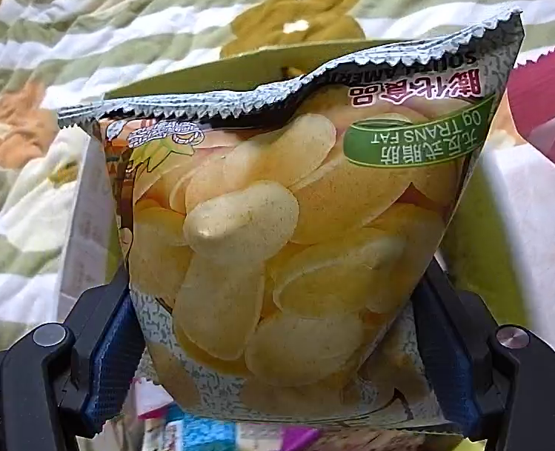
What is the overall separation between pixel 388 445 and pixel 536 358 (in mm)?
202

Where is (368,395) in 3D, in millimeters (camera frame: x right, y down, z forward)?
(18, 35, 88)

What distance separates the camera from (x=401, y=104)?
7.5 cm

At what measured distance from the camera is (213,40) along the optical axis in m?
0.767

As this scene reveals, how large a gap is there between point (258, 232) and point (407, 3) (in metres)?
0.834

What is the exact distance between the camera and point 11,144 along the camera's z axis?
27.81 inches

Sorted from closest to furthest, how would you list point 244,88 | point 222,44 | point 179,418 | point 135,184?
point 135,184 < point 179,418 < point 244,88 < point 222,44

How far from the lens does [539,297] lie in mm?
334

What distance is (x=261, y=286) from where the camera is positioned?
0.271ft

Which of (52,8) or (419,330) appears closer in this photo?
(419,330)

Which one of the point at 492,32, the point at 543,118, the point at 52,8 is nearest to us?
the point at 492,32

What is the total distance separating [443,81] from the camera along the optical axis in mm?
75

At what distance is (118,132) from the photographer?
102 millimetres

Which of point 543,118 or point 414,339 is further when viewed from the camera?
point 543,118

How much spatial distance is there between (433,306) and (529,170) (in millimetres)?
368

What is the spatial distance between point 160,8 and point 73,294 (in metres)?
0.744

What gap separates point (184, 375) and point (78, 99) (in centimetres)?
76.8

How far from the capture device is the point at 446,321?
8.5 centimetres

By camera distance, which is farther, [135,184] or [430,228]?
[135,184]

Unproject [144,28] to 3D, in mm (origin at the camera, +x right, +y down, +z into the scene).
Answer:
(-263, -375, 803)

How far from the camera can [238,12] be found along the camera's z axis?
804mm

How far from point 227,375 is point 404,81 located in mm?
66

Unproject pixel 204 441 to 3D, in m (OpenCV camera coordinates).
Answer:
(-0.043, 0.132, 0.251)
